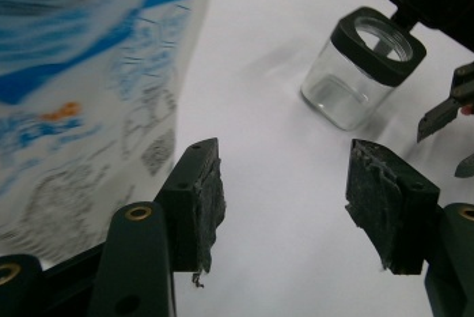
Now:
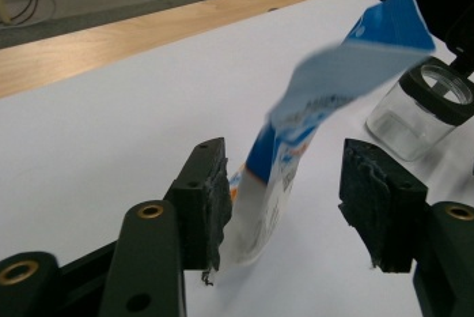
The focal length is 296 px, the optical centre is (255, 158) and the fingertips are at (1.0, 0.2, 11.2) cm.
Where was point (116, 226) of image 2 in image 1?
out of view
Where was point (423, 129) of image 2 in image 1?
[365, 94]
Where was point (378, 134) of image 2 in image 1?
[314, 101]
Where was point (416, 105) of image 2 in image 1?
[354, 66]
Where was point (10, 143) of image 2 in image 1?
out of view
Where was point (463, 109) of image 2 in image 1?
[401, 67]
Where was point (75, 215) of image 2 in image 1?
out of view
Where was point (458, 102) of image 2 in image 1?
[398, 60]
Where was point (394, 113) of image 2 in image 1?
[335, 77]
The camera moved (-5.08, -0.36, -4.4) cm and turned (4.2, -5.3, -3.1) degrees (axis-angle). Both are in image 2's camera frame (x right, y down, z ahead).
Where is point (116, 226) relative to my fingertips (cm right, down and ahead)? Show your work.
In image 1: out of view, so can't triangulate
Depth ≈ 20.9 cm
Right of the camera = (x - centre x) * depth / focal length = (116 - 255) * 20.9 / 296 = -9.8 cm
Down from the camera = (y - centre y) * depth / focal length = (226 - 158) * 20.9 / 296 = 4.8 cm
From the fingertips = (right, down, depth) - fingertips = (-9.8, 4.8, 20.9) - (1.0, 0.2, 11.2) = (-10.8, 4.6, 9.7) cm
Between the fingers? no
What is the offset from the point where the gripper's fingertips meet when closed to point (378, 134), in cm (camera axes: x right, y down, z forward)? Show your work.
In image 1: (314, 101)
Lens distortion: small
Without the rotation = (314, 101) rotated by (-4.2, 5.3, 3.1) degrees = (345, 126)
Disparity in x = 345 - 378 = -33 px
Pixels from centre = 345 - 255 = 90 px
Depth = (focal length * move right - pixels from centre * move ahead) / disparity = (296 * (-5.08) - 90 * (-4.4)) / (-33) = (-1503.68 - (-396)) / (-33) = -1107.68 / (-33) = 33.6 cm
Right of the camera = (x - centre x) * depth / focal length = (378 - 255) * 33.6 / 296 = 14.0 cm
Down from the camera = (y - centre y) * depth / focal length = (134 - 158) * 33.6 / 296 = -2.7 cm
From the fingertips = (right, down, depth) - fingertips = (14.0, -2.7, 33.6) - (1.0, 0.2, 11.2) = (13.0, -2.9, 22.4) cm
Between the fingers? no
